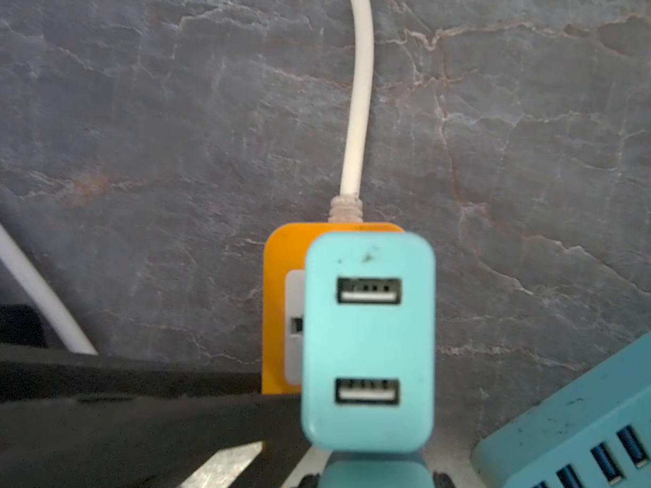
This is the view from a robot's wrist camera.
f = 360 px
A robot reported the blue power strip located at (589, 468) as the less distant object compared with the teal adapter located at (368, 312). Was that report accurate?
no
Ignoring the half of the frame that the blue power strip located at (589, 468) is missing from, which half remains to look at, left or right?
right
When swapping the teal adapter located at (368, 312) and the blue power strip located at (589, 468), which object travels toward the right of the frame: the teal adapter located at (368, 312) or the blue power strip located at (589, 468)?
the teal adapter
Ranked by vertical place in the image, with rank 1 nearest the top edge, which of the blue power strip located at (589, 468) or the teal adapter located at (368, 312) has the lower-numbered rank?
the teal adapter
